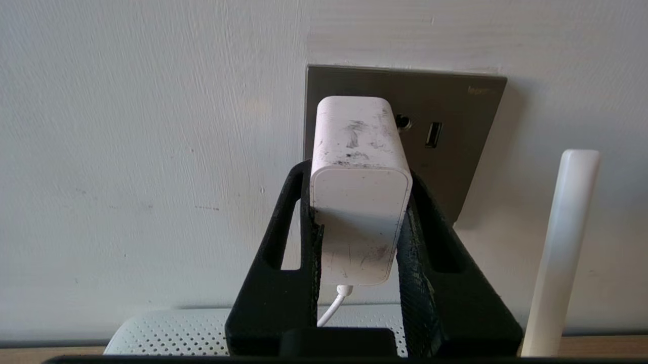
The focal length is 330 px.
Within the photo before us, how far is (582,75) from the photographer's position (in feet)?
0.506

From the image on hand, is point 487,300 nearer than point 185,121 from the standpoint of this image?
Yes

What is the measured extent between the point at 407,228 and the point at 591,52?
13.4 cm

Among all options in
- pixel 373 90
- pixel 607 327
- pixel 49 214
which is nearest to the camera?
pixel 373 90

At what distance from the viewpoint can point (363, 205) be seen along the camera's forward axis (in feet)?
0.335

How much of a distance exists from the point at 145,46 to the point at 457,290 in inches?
5.72

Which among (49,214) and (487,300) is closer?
(487,300)

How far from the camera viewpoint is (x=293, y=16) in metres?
0.133

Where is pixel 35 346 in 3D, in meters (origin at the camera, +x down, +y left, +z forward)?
(0.110, 0.198, 0.226)

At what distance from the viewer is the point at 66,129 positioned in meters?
0.151

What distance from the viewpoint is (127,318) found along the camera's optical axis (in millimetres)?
219

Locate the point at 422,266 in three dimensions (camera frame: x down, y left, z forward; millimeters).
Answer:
(20, -25, 82)

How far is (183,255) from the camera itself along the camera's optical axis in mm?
194

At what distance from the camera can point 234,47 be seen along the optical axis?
137mm

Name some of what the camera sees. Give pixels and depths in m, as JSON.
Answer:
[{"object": "wall socket", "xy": [445, 117], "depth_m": 0.146}, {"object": "adapter", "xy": [361, 187], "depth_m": 0.098}]

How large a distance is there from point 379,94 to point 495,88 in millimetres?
51

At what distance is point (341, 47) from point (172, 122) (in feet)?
0.275

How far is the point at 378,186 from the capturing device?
98mm
